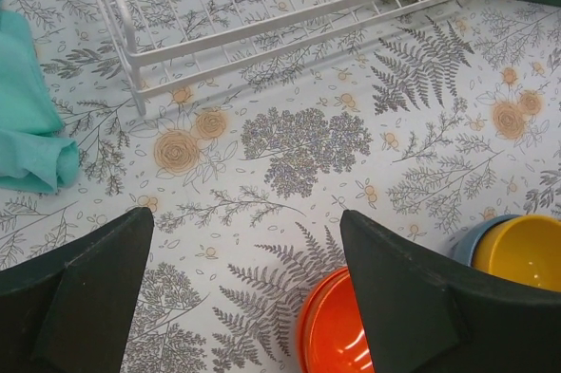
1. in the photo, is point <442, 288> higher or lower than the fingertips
lower
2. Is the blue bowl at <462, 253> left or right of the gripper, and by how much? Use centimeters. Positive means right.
18.3
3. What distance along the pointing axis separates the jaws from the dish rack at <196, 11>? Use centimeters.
27.3
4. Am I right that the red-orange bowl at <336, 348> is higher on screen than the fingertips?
no
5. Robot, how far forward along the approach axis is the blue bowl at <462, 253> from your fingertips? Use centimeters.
6.8
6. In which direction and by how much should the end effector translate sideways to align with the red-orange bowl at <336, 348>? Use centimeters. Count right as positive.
6.9
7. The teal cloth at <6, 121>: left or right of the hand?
left
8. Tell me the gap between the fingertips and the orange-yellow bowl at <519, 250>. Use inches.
12.8
